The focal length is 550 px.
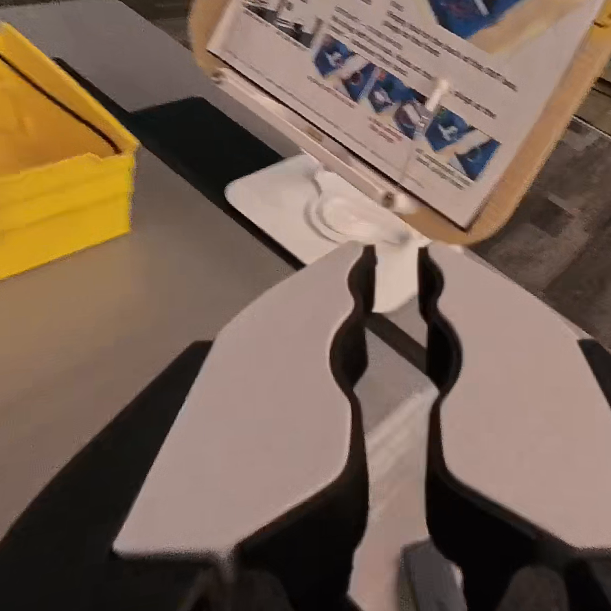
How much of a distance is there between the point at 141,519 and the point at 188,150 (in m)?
0.610

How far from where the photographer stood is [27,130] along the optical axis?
0.609 metres

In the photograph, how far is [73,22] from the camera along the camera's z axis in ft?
2.587

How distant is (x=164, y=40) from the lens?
79.7 cm

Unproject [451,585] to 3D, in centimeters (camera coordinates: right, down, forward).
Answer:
(9.2, 17.0, 33.7)

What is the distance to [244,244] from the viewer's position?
557 mm

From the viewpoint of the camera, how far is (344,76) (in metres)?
0.423

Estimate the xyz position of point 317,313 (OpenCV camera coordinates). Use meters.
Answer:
(0.003, 0.001, 0.104)

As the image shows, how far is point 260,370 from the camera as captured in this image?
9.3 centimetres

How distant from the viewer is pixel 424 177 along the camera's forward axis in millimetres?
395

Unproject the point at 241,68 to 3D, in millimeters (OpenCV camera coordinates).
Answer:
(-50, -203, 476)

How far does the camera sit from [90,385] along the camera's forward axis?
1.440 ft

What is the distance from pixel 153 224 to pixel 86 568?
512mm

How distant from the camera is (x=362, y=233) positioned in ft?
1.885
